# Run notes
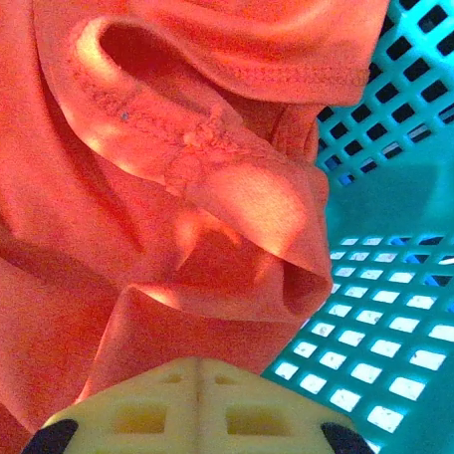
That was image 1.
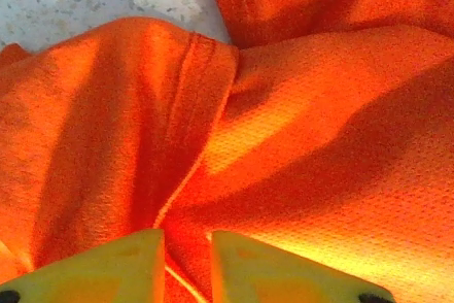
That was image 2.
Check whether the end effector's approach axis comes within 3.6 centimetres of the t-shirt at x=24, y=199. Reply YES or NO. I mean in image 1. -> NO.
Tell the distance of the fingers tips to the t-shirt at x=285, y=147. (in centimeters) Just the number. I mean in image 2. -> 4.4
